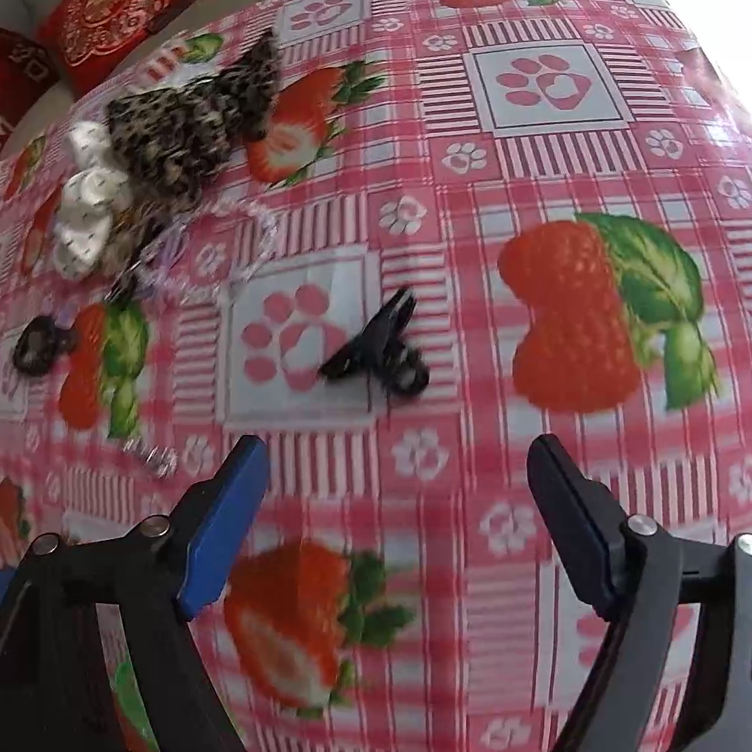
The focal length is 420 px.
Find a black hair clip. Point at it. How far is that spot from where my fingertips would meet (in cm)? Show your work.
Where the fingertips would meet: at (400, 449), depth ≈ 12.9 cm
Black hair clip: at (379, 352), depth ≈ 14.3 cm
Ahead = object depth − fingertip depth = 14.3 − 12.9 = 1.4 cm
Right of the fingertips ≈ -0.7 cm
Down from the fingertips ≈ -3.0 cm
Total distance = √(ahead² + right² + down²) = √(1.4² + (-0.7)² + (-3.0)²) = 3.4 cm
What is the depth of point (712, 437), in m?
0.119
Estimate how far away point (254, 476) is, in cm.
10.3
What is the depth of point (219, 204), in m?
0.194
